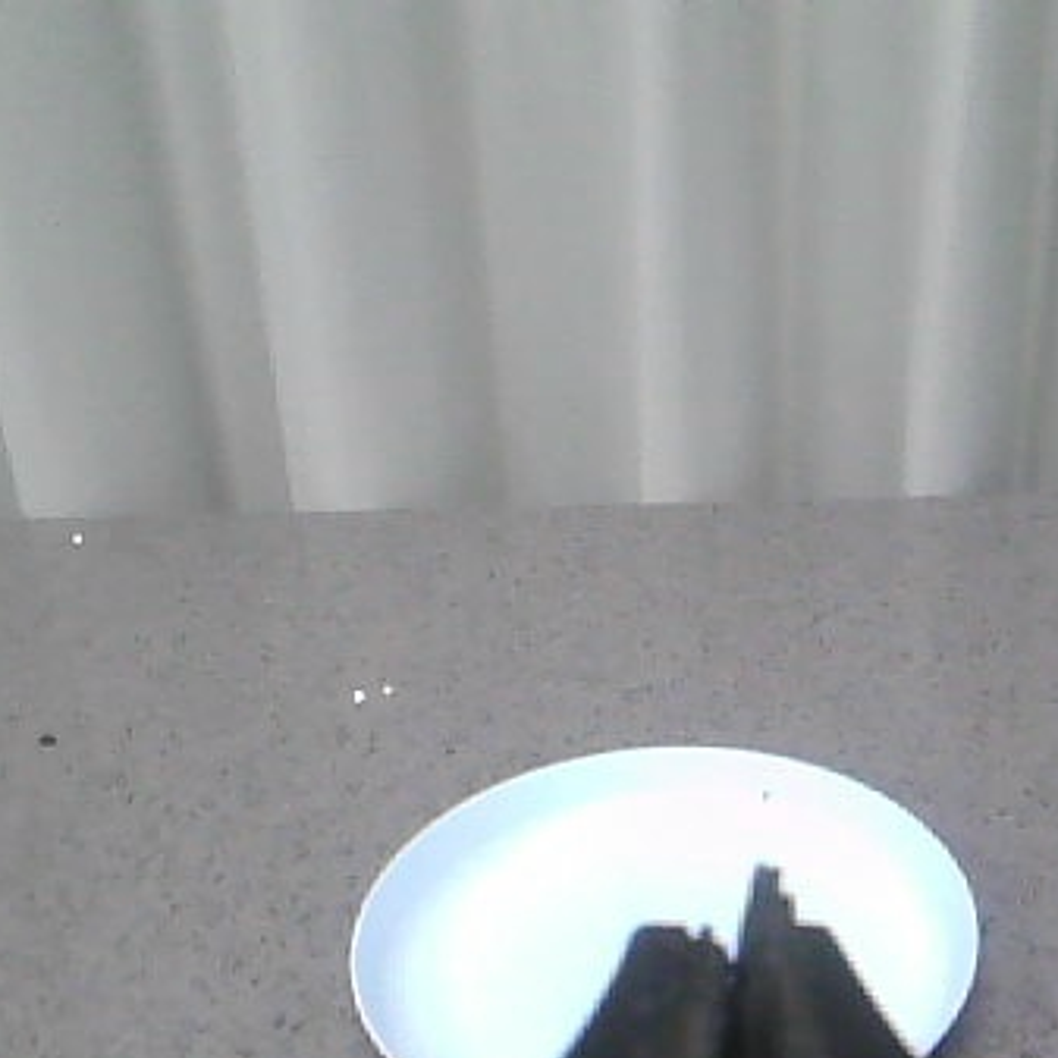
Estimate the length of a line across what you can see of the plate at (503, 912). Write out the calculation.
Actual size: about 18.5 cm
Edges: (351, 979), (960, 868)
Size in the image = sqrt((960 - 351)^2 + (979 - 868)^2) = 619 px
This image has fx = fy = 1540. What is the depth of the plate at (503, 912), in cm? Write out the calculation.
Distance from the camera = focal length * actual size / size in the image = 1540 * 18.5 / 619 = 46.0 cm
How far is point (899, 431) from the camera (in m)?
0.770
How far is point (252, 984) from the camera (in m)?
0.467
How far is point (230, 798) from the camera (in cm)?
55.3
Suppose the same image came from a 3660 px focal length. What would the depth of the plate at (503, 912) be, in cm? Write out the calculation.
Distance from the camera = focal length * actual size / size in the image = 3660 * 18.5 / 619 = 109.4 cm
